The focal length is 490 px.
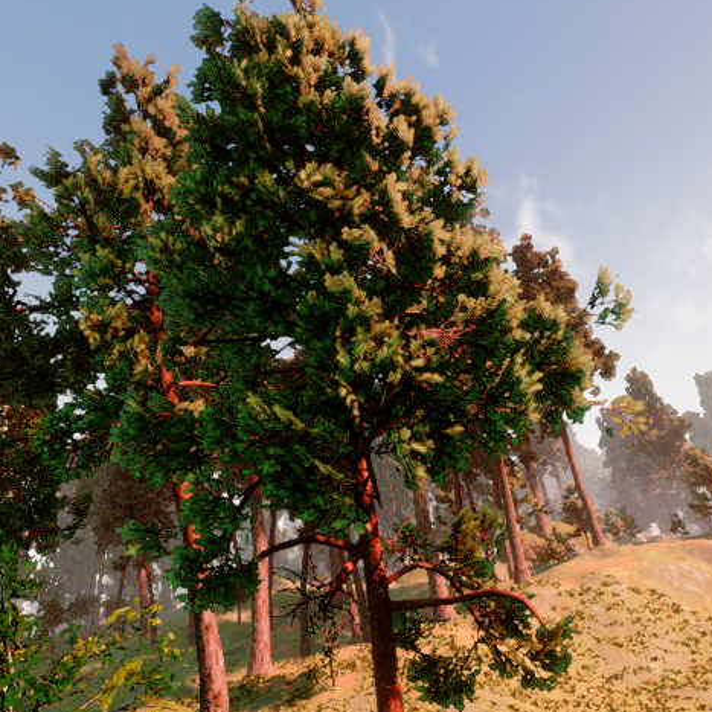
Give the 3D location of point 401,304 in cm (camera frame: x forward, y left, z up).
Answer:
(867, -79, 90)

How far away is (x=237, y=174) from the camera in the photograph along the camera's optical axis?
9150 millimetres

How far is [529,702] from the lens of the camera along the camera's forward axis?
2131 cm

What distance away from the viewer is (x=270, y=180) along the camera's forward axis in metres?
8.16

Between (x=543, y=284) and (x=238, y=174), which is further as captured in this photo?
(x=543, y=284)

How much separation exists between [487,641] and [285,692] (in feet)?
70.2

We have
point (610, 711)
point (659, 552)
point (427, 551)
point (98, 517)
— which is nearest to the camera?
point (427, 551)

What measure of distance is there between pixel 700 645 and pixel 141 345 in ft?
108

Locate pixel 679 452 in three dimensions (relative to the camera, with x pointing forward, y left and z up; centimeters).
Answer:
(7954, -5199, -1563)

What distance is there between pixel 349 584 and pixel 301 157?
38.9 m

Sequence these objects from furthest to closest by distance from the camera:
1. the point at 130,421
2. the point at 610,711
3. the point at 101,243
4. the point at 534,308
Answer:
the point at 610,711
the point at 101,243
the point at 130,421
the point at 534,308

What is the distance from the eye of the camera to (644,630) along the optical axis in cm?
2774

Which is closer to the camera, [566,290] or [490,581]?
[490,581]

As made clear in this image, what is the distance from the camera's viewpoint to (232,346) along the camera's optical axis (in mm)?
8815

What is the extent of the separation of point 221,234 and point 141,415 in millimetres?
3189

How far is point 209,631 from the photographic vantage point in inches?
635

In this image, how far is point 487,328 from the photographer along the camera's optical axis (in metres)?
6.36

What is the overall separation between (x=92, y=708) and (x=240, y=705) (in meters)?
22.8

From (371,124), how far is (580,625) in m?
30.8

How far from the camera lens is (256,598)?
30.8m

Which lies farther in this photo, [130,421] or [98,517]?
[98,517]

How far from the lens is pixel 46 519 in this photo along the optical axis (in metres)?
20.3

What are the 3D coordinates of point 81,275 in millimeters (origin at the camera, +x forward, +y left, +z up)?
(7418, 4209, 1226)
